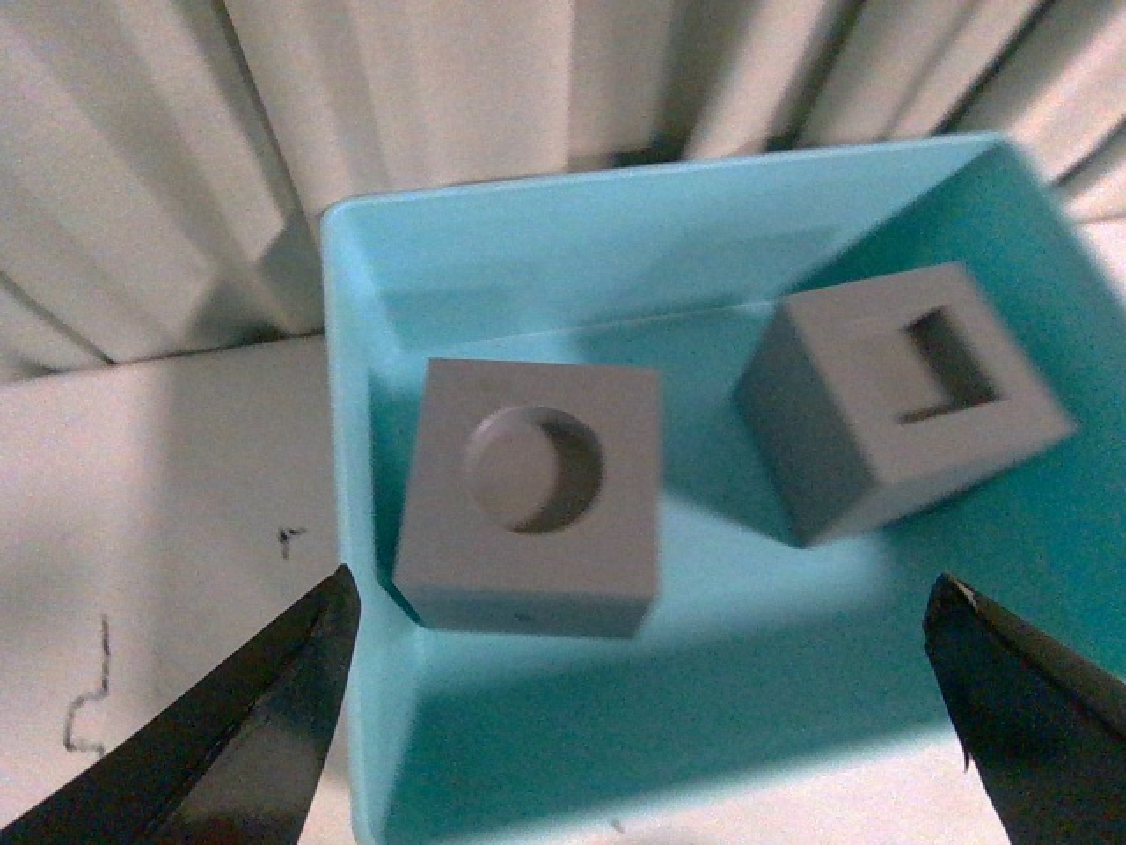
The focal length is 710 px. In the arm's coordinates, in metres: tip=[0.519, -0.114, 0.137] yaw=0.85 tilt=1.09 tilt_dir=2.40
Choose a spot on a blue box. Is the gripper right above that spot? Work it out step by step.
Blue box: pixel (435, 256)
Going straight down, the gripper lands at: (552, 767)
Error right in the picture: about -0.060 m
Error up in the picture: about 0.195 m
Picture right, in the arm's axes = (cos(yaw), sin(yaw)) = (cos(0.85), sin(0.85)) = (0.660, 0.751)
Picture up, in the arm's axes = (-sin(yaw), cos(yaw)) = (-0.751, 0.660)
Move = error right * picture right + error up * picture up = -0.060 * (0.660, 0.751) + 0.195 * (-0.751, 0.660) = (-0.186, 0.084) m
Goal = tip + move = (0.519, -0.114) + (-0.186, 0.084) = (0.333, -0.030) m
Distance to move = sqrt((-0.186)^2 + 0.084^2) = 0.204 m
Lined up (within 0.02 m)? 0.204 >= 0.02, so no
